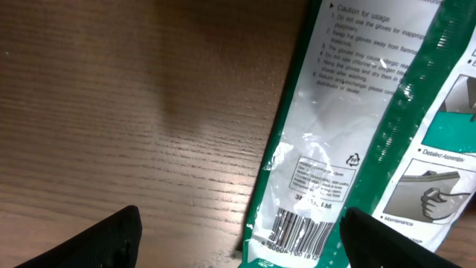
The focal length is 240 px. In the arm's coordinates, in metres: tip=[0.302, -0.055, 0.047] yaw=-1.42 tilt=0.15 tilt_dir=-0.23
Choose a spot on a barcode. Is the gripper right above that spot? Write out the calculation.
Barcode: at (300, 234)
Going straight down, the gripper lands at: (233, 162)
Gap right in the picture ≈ 0.042 m
Gap up in the picture ≈ -0.045 m
Picture right, in the arm's axes = (cos(yaw), sin(yaw)) = (cos(-1.42), sin(-1.42)) = (0.150, -0.989)
Picture up, in the arm's axes = (-sin(yaw), cos(yaw)) = (0.989, 0.150)
Move = gap right × picture right + gap up × picture up = 0.042 × (0.150, -0.989) + (-0.045) × (0.989, 0.150) = (-0.038, -0.048) m
Target = tip + move = (0.302, -0.055) + (-0.038, -0.048) = (0.264, -0.103) m
Distance to move = √((-0.038)² + (-0.048)²) = 0.061 m
Lined up (within 0.02 m)? 0.061 ≥ 0.02, so no
